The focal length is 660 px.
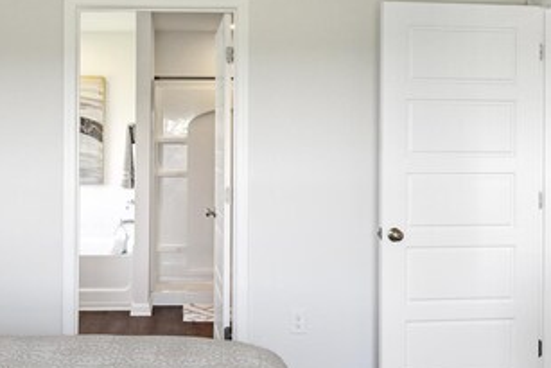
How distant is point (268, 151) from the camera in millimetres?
3455

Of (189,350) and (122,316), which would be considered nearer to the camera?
(189,350)

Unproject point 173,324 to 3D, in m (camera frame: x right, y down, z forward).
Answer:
(-0.81, 1.10, 5.15)

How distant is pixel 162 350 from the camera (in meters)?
2.01

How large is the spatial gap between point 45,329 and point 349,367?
5.22 ft

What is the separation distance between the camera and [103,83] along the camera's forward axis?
20.3ft

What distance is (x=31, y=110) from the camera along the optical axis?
10.7 feet

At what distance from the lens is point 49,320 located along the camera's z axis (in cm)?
331

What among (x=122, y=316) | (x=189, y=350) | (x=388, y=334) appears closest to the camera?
(x=189, y=350)

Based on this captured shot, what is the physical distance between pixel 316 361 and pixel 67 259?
1.40 meters

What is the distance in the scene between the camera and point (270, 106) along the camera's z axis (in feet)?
11.3

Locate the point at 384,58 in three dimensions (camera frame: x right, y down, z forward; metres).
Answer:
(0.52, -0.62, 3.33)

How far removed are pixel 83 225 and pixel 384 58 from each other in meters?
3.85

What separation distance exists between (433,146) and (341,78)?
0.57m

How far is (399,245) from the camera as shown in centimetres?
337

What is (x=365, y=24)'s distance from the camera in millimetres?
3521

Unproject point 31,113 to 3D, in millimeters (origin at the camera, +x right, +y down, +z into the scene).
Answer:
(-1250, -359, 3253)

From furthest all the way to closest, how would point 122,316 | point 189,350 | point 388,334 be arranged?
point 122,316, point 388,334, point 189,350

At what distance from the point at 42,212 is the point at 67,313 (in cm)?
54

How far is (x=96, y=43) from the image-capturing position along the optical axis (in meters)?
6.21

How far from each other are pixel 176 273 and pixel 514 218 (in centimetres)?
332

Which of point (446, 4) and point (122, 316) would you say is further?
point (122, 316)

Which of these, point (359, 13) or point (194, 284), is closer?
point (359, 13)
